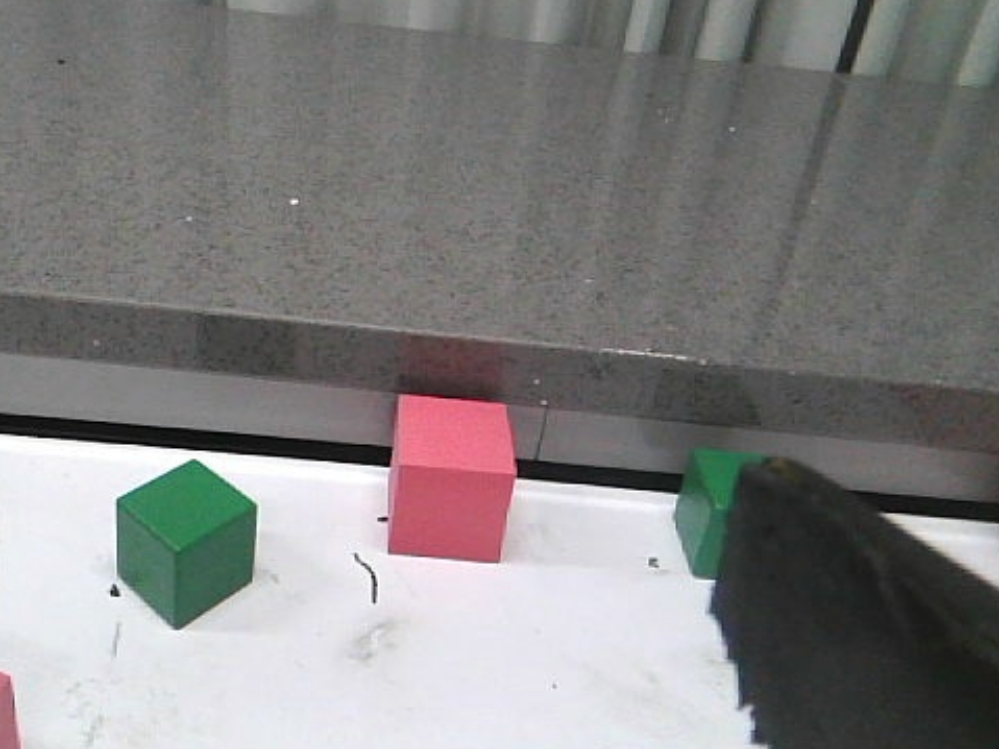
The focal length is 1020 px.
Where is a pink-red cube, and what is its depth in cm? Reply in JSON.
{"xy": [453, 457], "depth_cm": 51.0}
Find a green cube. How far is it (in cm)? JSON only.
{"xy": [184, 522], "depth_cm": 46.9}
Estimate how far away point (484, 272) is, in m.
0.617
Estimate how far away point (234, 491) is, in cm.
49.0
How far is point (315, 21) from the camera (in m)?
1.086
